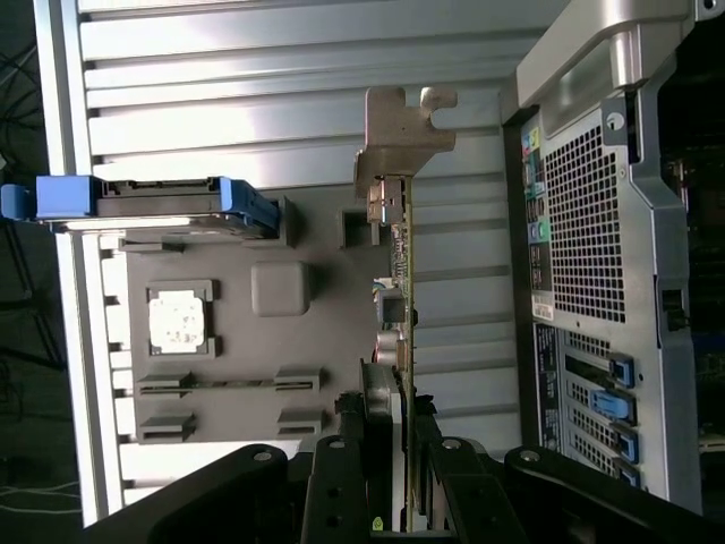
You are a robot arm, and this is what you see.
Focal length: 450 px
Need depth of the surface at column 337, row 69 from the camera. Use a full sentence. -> The surface at column 337, row 69 is at a depth of 37.4 centimetres.
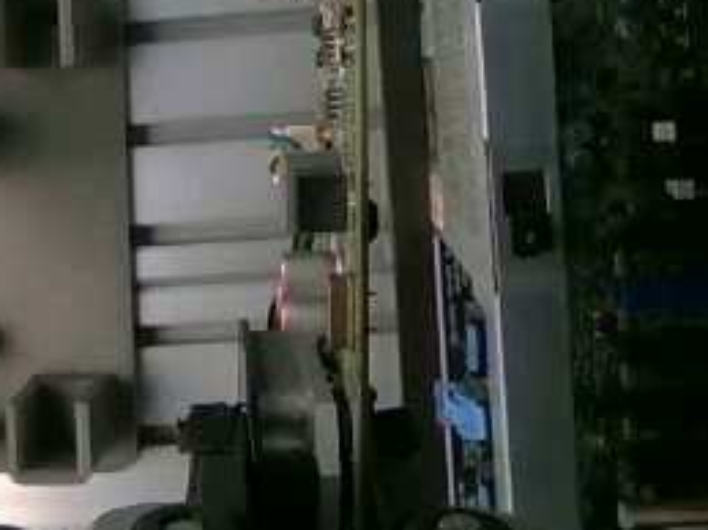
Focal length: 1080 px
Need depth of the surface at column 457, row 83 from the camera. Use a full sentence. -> The surface at column 457, row 83 is at a depth of 29.3 centimetres.
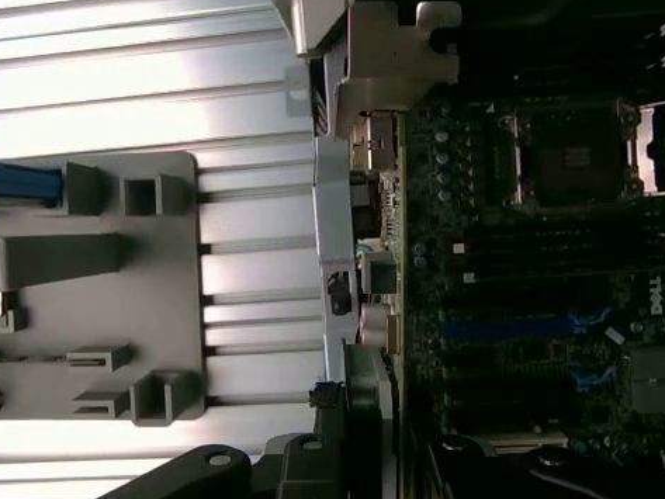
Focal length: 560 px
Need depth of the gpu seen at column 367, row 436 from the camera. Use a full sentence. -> The gpu seen at column 367, row 436 is at a depth of 13.4 centimetres.
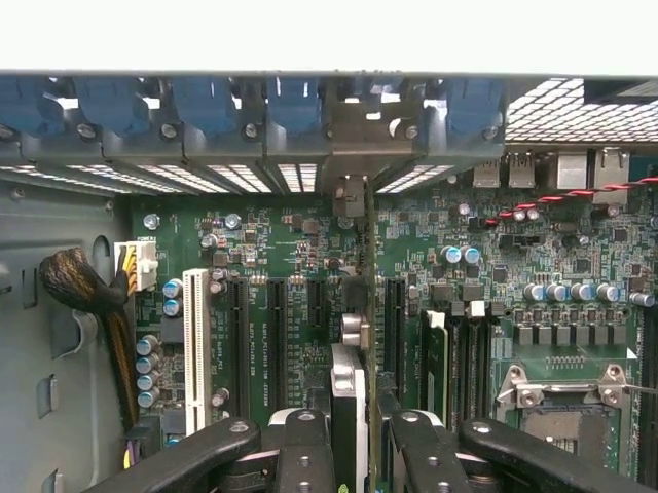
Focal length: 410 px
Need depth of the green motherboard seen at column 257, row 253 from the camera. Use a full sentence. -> The green motherboard seen at column 257, row 253 is at a depth of 21.2 centimetres.
